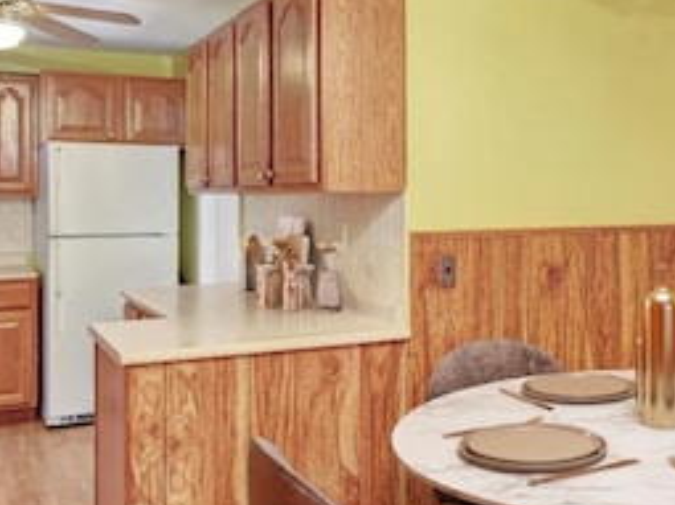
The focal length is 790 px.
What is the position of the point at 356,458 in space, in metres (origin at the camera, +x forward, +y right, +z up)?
(2.68, 0.07, -0.66)

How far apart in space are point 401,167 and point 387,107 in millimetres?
216

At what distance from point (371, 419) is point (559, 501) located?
1358 millimetres

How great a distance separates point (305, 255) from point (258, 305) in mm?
284

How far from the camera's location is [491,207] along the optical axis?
9.47 ft

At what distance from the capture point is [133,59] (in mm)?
5619

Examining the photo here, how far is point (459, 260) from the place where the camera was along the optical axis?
2825mm

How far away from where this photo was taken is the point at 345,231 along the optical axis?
3.22 metres

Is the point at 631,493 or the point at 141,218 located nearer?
the point at 631,493

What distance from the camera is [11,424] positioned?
5042 millimetres

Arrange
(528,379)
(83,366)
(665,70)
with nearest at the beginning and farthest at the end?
(528,379) → (665,70) → (83,366)

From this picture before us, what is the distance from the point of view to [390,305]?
290 centimetres

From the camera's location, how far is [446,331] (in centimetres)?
281

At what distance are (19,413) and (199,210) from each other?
5.32ft

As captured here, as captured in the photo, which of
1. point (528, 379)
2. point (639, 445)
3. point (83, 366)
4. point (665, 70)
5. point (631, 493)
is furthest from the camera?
point (83, 366)

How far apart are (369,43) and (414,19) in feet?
0.66

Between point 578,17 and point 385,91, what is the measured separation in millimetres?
905

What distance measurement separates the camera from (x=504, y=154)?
9.49 ft

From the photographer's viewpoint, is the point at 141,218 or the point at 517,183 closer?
the point at 517,183

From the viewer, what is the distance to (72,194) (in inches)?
191

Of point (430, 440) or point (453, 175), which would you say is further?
point (453, 175)

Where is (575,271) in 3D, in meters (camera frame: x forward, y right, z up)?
(3.01, 0.92, -0.07)

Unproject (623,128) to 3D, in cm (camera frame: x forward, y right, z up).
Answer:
(311, 117, 51)
